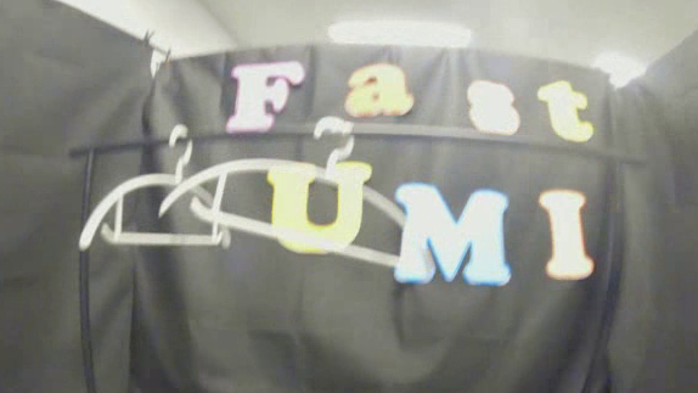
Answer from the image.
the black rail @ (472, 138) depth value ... 21.5in.
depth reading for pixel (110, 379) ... 35.6in.
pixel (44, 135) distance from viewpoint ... 36.9in.
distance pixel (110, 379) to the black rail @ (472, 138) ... 48.0in.
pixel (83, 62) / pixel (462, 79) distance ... 56.0in.
